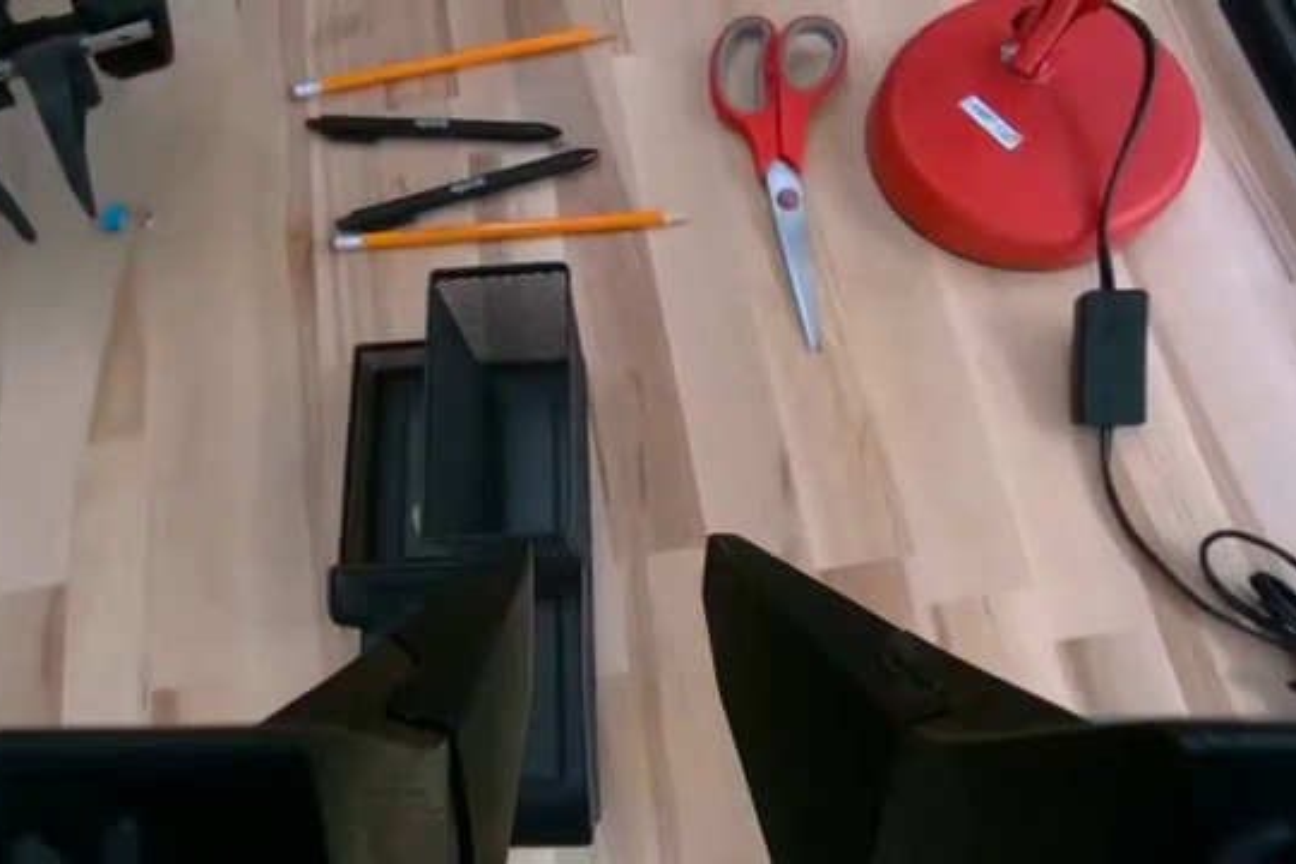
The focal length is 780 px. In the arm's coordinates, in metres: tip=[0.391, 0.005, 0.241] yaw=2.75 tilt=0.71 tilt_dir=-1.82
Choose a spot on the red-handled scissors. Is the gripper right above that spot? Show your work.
Red-handled scissors: pixel (771, 92)
Where the gripper would land: (648, 666)
Offset right in the image ≈ 0.076 m
Offset up in the image ≈ 0.288 m
Image right, in the arm's axes = (cos(yaw), sin(yaw)) = (cos(2.75), sin(2.75)) = (-0.924, 0.382)
Image up, in the arm's axes = (-sin(yaw), cos(yaw)) = (-0.382, -0.924)
Move = offset right × image right + offset up × image up = 0.076 × (-0.924, 0.382) + 0.288 × (-0.382, -0.924) = (-0.180, -0.237) m
Goal = tip + move = (0.391, 0.005) + (-0.180, -0.237) = (0.211, -0.232) m
Length of the move = √((-0.180)² + (-0.237)²) = 0.298 m
Lined up (within 0.02 m)? 0.298 ≥ 0.02, so no
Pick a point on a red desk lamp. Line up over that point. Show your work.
Red desk lamp: pixel (1006, 97)
Where the gripper would land: (648, 666)
Offset right in the image ≈ 0.183 m
Offset up in the image ≈ 0.262 m
Image right, in the arm's axes = (cos(yaw), sin(yaw)) = (cos(2.75), sin(2.75)) = (-0.924, 0.382)
Image up, in the arm's axes = (-sin(yaw), cos(yaw)) = (-0.382, -0.924)
Move = offset right × image right + offset up × image up = 0.183 × (-0.924, 0.382) + 0.262 × (-0.382, -0.924) = (-0.269, -0.172) m
Goal = tip + move = (0.391, 0.005) + (-0.269, -0.172) = (0.122, -0.167) m
Length of the move = √((-0.269)² + (-0.172)²) = 0.319 m
Lined up to begin with (within 0.02 m)? 0.319 ≥ 0.02, so no
